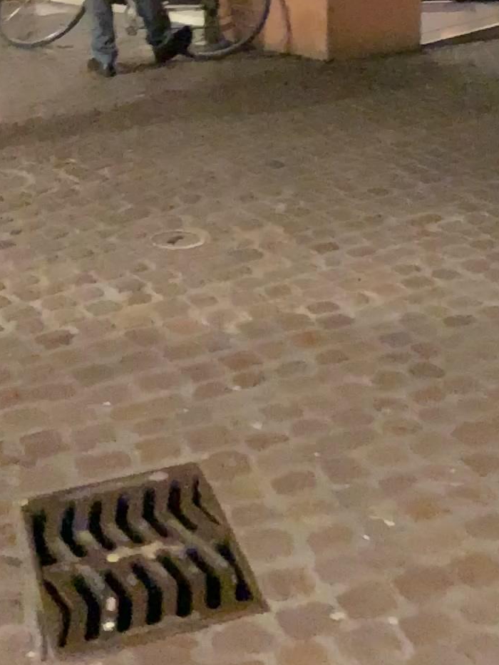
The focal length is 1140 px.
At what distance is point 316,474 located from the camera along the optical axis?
243 centimetres

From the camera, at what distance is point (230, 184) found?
422cm

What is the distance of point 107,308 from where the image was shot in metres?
3.23

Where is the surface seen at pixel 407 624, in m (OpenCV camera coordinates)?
(0.27, 0.51, 1.96)

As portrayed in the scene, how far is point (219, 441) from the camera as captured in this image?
2567mm

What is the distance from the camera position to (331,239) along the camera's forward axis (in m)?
3.69

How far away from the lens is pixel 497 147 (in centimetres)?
458

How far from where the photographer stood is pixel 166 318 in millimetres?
3157

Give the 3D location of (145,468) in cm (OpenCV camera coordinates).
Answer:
(-23, 30, 248)

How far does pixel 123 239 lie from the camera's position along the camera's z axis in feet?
12.2

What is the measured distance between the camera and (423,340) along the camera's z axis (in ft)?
9.79

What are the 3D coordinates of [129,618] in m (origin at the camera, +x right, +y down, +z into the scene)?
(-0.21, 0.51, 2.03)
